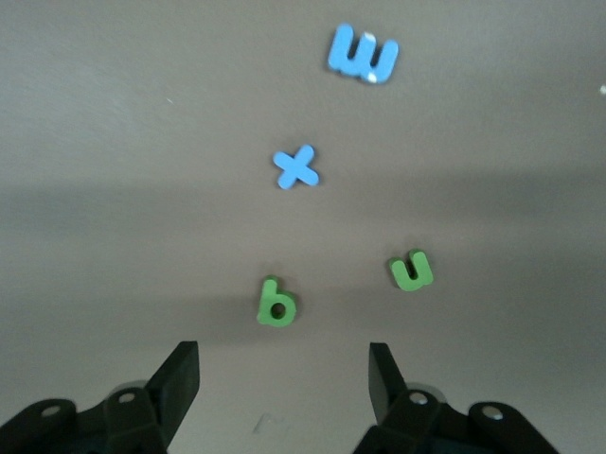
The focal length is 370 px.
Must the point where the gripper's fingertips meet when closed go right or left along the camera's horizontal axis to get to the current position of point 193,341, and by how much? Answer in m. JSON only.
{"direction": "left", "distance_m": 0.037}

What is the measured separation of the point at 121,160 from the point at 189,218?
0.175ft

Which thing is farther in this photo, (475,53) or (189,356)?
(475,53)

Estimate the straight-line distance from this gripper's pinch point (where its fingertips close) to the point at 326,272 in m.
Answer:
0.09

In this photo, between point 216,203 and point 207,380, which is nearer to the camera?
point 216,203

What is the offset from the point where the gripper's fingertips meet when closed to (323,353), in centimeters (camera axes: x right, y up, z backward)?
(2.3, -2.4, -9.4)

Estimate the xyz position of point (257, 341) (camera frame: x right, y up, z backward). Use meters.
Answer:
(-0.034, -0.077, -0.255)

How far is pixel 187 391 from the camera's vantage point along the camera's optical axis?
0.469ft

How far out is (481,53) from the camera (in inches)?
8.43

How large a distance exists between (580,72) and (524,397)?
0.741 feet

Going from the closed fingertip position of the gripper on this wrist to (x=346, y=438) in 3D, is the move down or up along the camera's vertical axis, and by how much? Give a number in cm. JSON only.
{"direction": "down", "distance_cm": 9.4}

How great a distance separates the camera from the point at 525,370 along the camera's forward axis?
0.871 feet

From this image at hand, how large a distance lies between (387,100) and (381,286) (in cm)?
11.9

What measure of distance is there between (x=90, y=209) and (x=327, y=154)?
0.15 meters

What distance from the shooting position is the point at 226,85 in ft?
0.71

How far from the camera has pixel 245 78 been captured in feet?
0.70

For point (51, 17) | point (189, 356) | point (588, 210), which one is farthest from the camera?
point (588, 210)

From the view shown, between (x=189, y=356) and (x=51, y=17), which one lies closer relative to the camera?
(x=189, y=356)

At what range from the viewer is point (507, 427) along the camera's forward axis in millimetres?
96

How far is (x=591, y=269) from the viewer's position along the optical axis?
0.815 feet

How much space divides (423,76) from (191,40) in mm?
137

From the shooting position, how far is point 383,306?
0.823 ft

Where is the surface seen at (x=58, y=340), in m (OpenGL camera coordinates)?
(-0.171, -0.075, -0.251)

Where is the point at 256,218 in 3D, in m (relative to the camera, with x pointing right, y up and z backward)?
(-0.032, 0.008, -0.234)

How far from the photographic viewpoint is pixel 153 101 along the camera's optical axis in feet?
0.71

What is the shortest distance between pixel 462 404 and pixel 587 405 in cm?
9.5

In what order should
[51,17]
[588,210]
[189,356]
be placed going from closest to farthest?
[189,356]
[51,17]
[588,210]
